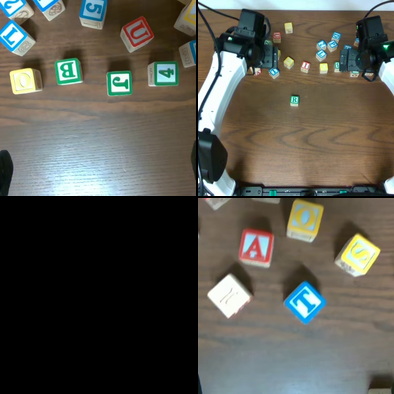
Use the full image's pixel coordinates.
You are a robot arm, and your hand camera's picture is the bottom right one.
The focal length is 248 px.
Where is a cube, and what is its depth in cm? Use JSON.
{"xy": [256, 247], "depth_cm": 23.3}
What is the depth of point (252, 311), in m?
0.264
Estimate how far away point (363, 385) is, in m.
0.274
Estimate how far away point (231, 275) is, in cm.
23.4
